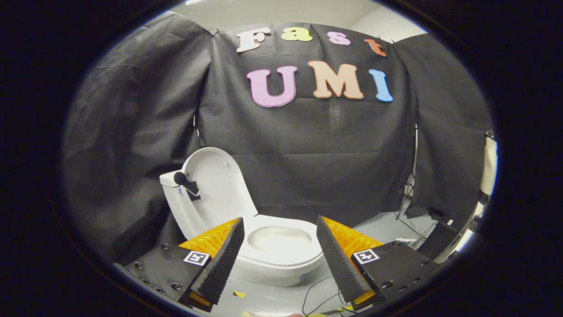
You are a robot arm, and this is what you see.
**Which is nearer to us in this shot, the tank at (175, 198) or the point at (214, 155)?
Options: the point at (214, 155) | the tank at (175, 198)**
the tank at (175, 198)

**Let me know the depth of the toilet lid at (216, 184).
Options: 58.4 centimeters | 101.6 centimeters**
58.4 centimeters

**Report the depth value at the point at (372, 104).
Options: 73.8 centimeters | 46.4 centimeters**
73.8 centimeters

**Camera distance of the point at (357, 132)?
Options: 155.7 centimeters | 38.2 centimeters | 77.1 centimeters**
77.1 centimeters

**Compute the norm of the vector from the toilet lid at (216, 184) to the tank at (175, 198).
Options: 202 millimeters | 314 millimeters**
202 millimeters

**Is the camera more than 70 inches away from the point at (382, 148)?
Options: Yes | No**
No

